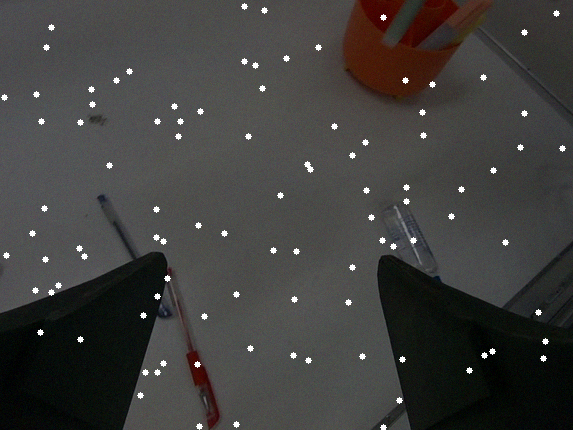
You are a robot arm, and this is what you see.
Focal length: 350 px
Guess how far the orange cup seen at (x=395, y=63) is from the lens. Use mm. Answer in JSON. {"estimate_mm": 432}
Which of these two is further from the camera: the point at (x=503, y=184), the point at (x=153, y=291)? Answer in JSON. {"estimate": "point at (x=503, y=184)"}
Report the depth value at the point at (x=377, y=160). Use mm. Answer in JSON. {"estimate_mm": 449}
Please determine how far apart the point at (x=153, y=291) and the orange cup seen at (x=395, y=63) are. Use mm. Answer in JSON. {"estimate_mm": 417}
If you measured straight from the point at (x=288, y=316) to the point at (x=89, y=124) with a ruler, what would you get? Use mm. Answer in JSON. {"estimate_mm": 313}
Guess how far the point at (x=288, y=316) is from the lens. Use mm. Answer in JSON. {"estimate_mm": 349}
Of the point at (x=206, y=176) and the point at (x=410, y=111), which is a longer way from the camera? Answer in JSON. {"estimate": "point at (x=410, y=111)"}
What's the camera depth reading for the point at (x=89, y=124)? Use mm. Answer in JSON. {"estimate_mm": 400}
